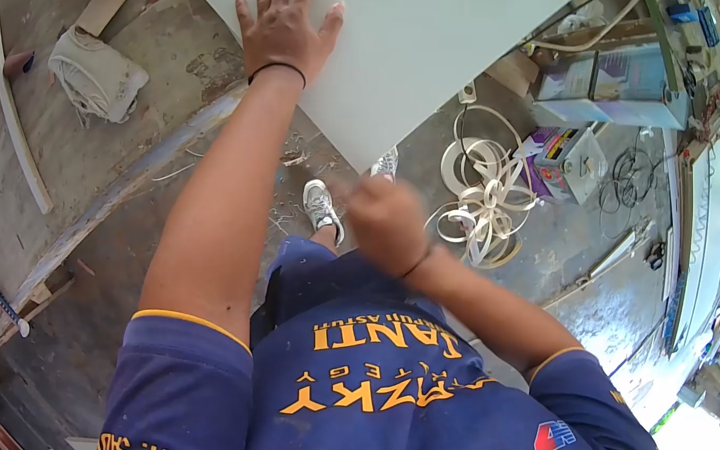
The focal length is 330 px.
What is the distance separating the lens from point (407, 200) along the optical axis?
13.99 inches

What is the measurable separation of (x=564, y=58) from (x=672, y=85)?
826 mm

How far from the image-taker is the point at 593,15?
3.692 feet

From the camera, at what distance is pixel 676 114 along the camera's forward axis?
2.116 ft

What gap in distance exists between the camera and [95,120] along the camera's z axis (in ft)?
1.168

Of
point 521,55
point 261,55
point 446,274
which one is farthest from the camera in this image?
point 521,55

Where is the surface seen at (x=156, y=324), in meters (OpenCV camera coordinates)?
(-0.111, 0.056, 0.148)

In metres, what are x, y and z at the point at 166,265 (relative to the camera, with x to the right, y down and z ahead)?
(-0.111, 0.025, 0.164)

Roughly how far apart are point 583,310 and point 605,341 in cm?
62.7

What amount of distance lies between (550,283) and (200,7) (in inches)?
75.78

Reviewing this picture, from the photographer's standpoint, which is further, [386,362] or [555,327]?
[555,327]

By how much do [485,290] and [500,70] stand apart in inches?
49.77

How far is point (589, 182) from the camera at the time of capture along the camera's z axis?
1066 millimetres

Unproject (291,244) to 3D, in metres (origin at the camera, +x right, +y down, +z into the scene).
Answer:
(-0.164, 0.048, 0.778)

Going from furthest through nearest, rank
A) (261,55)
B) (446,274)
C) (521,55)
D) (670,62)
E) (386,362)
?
(521,55), (670,62), (446,274), (261,55), (386,362)

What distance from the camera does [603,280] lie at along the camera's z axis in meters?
1.706

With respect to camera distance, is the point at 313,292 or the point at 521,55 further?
the point at 521,55

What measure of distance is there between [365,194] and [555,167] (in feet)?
3.431

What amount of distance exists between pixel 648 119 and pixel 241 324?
1.319 m

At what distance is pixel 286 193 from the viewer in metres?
1.244

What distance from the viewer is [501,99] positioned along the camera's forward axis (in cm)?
130.1

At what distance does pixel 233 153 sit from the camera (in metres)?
0.226

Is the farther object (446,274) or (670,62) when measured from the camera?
(670,62)
